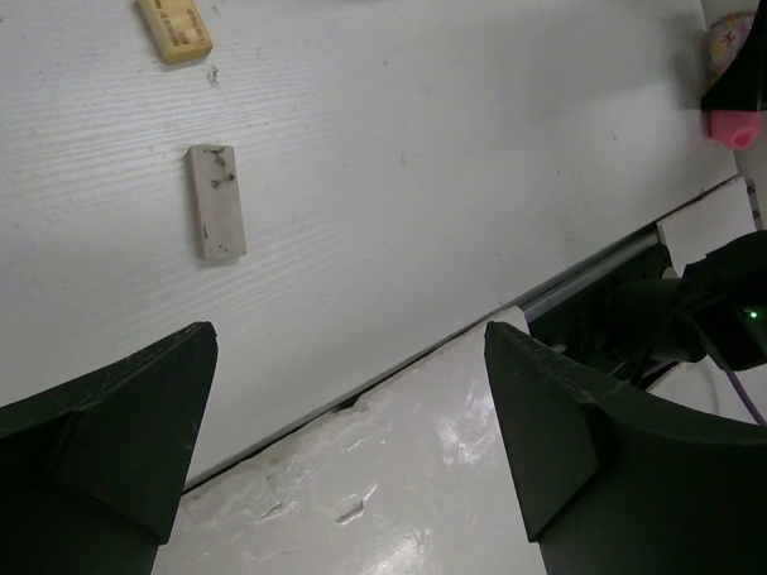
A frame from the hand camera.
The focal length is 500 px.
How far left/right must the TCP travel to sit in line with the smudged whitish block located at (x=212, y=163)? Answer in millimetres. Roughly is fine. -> 67 mm left
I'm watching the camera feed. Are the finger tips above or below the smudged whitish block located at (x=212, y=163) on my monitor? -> below
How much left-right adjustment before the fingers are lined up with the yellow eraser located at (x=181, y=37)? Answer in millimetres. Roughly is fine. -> 80 mm left
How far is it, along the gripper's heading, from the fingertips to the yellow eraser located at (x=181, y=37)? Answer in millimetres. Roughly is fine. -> 150 mm
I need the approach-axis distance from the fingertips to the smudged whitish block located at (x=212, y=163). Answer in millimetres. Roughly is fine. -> 109 mm
